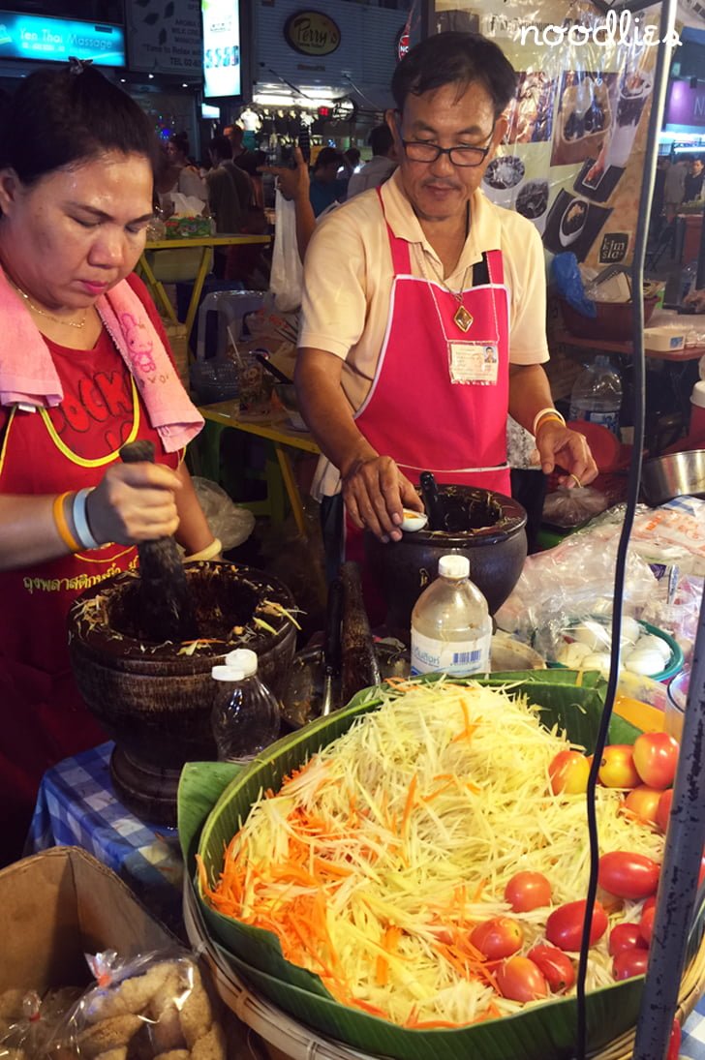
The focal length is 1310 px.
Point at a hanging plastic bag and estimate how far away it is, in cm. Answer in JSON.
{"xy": [286, 258], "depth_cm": 383.6}
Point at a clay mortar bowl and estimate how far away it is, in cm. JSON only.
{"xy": [171, 672], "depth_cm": 130.6}
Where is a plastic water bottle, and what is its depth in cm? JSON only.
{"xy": [242, 710], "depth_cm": 131.2}
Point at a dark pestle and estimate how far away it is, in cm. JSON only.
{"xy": [160, 578], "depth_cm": 140.1}
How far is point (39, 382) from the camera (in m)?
1.645
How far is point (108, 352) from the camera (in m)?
1.798
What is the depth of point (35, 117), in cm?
154.9
